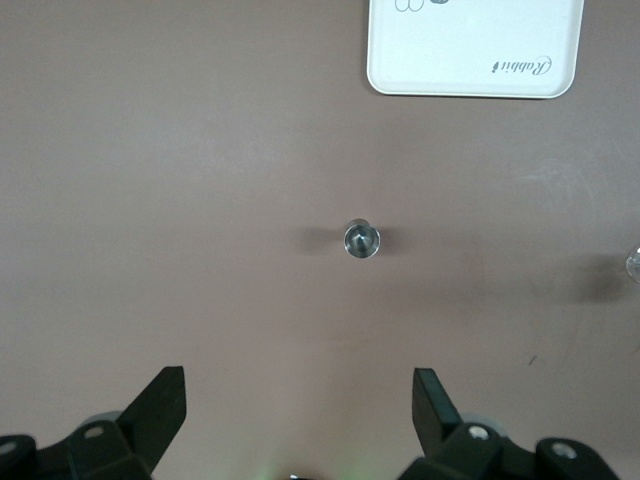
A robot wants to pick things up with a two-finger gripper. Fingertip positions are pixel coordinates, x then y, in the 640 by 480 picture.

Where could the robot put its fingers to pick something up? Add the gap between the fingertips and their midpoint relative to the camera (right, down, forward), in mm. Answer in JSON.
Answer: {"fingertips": [[339, 249], [383, 229]], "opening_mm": 67, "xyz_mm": [54, -7, 542]}

